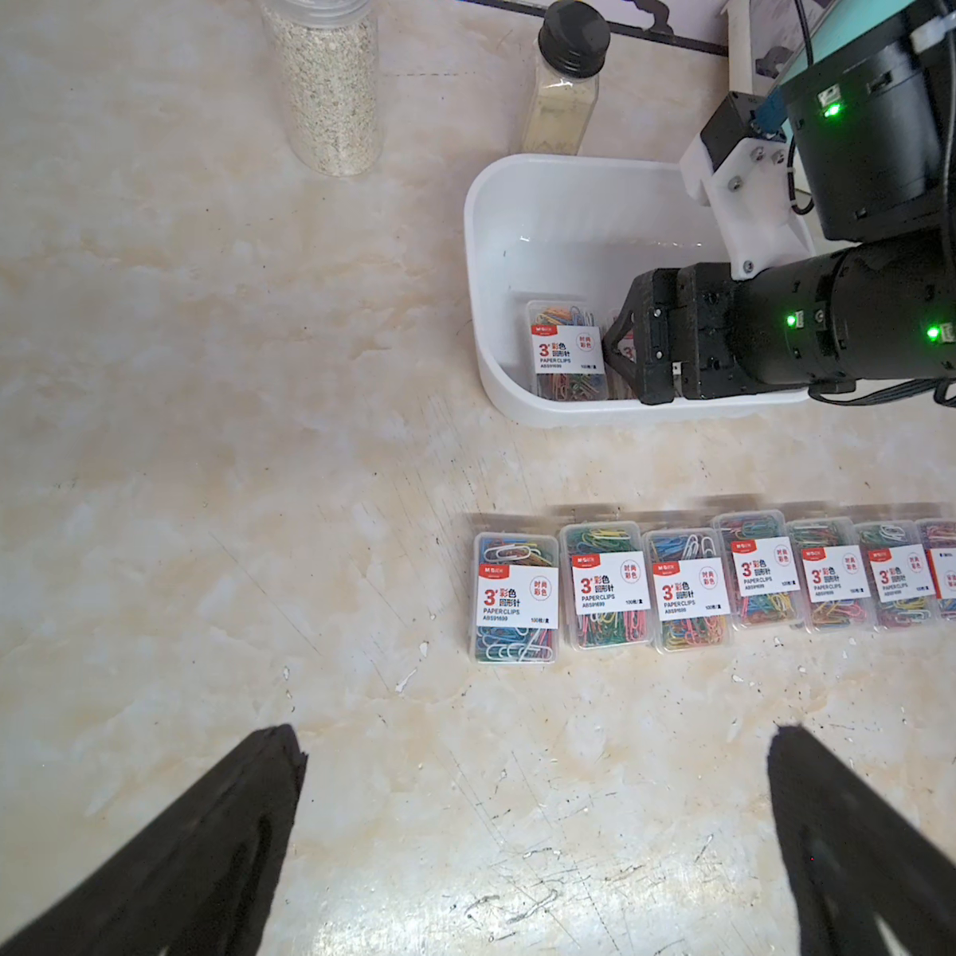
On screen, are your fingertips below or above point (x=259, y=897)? above
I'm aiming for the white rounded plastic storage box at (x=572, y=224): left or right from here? right
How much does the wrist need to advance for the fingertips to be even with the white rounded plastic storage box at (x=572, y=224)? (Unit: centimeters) approximately 35.4 centimeters
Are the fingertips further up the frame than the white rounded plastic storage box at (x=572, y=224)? no
